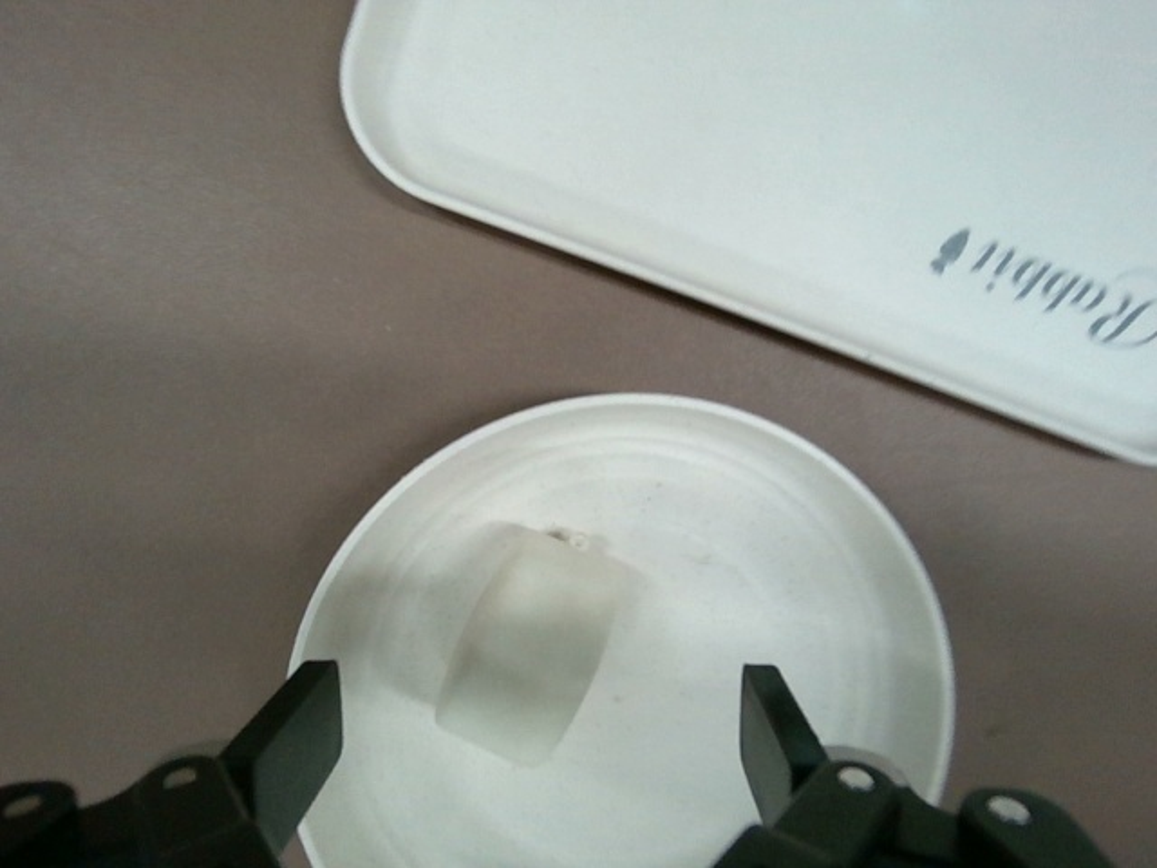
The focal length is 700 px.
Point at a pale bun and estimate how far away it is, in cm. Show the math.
Pixel: (536, 644)
Endpoints: (485, 747), (576, 548)
Size in the image = √((576 − 485)² + (747 − 548)²) = 219 px
Physical size ≈ 6.6 cm
Depth = focal length × physical size / size in the image = 700 × 6.6 / 219 = 21.1 cm
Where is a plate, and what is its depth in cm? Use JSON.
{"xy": [778, 543], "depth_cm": 21.9}
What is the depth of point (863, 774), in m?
0.105
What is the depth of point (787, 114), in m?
0.211
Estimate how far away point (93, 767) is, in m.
0.216
